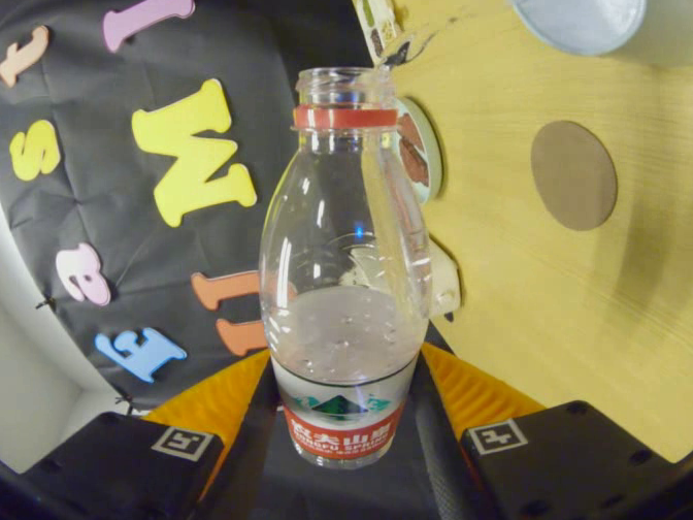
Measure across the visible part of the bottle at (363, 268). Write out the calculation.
True span ≈ 5.2 cm
Edges: (259, 268), (429, 268)
Span in pixels = 429 - 259 = 170 px
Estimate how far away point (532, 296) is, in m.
0.391
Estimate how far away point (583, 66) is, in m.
0.193
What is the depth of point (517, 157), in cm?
33.6
